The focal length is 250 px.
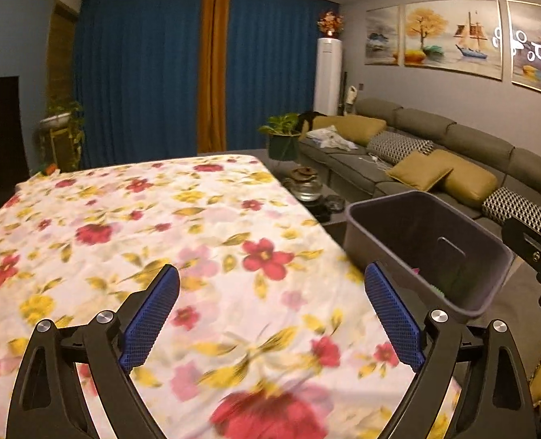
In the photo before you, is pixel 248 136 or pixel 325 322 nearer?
pixel 325 322

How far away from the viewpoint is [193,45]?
2.39 m

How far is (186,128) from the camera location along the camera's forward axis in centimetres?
287.2

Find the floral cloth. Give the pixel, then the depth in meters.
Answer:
(194,226), 0.376 meters

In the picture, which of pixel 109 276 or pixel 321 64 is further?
pixel 321 64

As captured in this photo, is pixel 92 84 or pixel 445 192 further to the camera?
pixel 92 84

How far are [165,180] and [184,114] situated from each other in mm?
2698

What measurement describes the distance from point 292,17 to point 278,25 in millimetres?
251

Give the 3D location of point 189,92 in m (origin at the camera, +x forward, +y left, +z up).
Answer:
(2.677, 1.020, 1.563)

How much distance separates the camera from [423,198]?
1.290 ft

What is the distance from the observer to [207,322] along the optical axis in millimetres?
224

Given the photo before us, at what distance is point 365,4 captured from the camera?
219.1 centimetres

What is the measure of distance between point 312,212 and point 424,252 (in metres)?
0.65

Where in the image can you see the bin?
[377, 238]

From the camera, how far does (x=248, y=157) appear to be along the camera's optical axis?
2.316ft

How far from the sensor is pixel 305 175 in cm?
101.4

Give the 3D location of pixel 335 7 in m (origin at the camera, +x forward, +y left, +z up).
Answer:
(2.602, -0.979, 3.173)

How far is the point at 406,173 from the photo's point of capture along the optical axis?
158.6cm

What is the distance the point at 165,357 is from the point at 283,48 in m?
3.53
